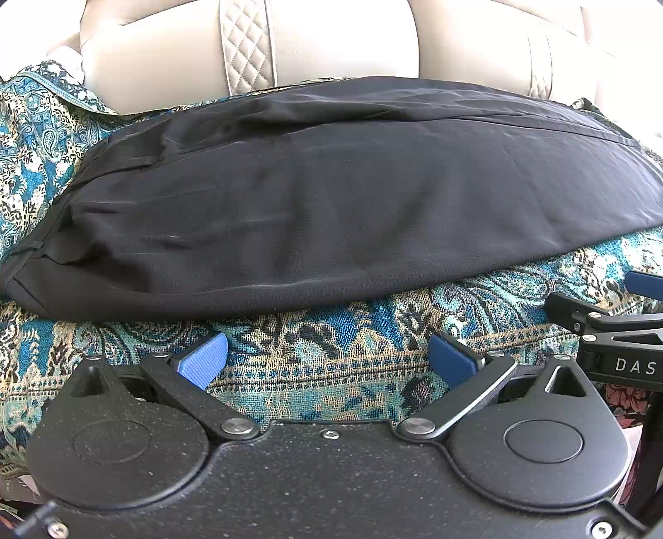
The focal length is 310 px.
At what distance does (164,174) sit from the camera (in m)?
0.23

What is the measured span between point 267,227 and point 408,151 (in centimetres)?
14.0

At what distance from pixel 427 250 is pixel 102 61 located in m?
0.67

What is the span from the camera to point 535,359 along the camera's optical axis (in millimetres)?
143

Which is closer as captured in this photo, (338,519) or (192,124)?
(338,519)

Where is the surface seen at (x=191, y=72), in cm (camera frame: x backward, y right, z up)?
(-42.8, -24.6, 33.4)

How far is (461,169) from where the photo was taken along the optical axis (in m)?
0.23

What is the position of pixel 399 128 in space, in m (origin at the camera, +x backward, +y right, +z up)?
(-0.271, 0.065, 0.128)

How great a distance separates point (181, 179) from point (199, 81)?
34.6 centimetres

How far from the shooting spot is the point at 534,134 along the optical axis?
29.4 cm

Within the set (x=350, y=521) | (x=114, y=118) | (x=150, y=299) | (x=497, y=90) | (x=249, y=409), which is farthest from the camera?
(x=497, y=90)

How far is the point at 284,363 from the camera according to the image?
0.15 meters

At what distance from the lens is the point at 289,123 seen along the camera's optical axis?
0.917 feet

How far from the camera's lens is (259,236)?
0.19 m

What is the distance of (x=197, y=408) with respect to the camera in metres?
0.06

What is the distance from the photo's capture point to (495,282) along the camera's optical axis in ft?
0.57

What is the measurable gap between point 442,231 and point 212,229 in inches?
5.90

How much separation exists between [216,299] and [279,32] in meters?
0.50

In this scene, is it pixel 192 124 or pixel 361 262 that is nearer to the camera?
pixel 361 262

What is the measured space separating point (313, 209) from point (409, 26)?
0.54 metres

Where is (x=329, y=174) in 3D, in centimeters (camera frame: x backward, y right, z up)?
(-22.7, -0.1, 6.6)

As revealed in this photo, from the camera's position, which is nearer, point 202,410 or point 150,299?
point 202,410

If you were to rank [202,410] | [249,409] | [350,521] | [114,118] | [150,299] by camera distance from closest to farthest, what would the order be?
1. [350,521]
2. [202,410]
3. [249,409]
4. [150,299]
5. [114,118]
